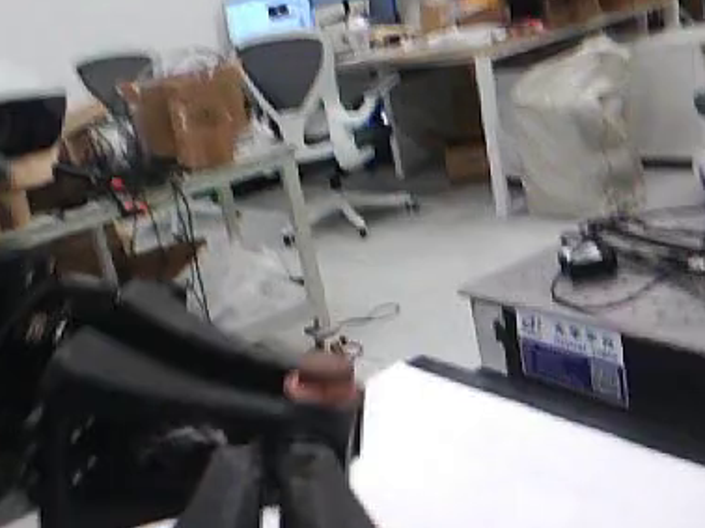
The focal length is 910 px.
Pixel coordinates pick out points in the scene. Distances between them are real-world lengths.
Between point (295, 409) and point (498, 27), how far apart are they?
3.92 metres

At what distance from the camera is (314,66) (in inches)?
142.26

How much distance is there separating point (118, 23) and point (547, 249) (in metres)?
3.19

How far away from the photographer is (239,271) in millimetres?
2821

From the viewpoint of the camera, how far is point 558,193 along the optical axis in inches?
141.96

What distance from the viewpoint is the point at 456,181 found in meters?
4.43

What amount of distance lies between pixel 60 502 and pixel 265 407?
60mm

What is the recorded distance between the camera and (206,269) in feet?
9.23

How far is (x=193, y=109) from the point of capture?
2.50 m

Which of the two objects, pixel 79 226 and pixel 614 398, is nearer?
pixel 614 398

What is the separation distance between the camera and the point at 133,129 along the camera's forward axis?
2583 millimetres

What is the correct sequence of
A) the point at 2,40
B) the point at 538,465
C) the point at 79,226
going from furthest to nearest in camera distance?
the point at 2,40 → the point at 79,226 → the point at 538,465

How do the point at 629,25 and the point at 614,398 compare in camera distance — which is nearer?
the point at 614,398

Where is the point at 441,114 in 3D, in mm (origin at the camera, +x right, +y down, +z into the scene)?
(413, -703, 4354)

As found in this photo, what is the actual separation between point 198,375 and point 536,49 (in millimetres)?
3750

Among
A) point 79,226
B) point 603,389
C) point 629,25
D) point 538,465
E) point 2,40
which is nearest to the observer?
point 538,465

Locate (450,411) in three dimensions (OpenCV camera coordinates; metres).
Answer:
(0.085, 0.129, 0.805)

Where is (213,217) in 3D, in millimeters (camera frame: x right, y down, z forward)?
(-493, -166, 3201)

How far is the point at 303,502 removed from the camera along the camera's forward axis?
110 mm

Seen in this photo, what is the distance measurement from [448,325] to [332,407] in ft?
8.65

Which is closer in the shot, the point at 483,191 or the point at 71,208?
the point at 71,208

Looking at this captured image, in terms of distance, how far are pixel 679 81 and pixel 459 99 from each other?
1.01 meters

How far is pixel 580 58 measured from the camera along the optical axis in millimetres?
3564
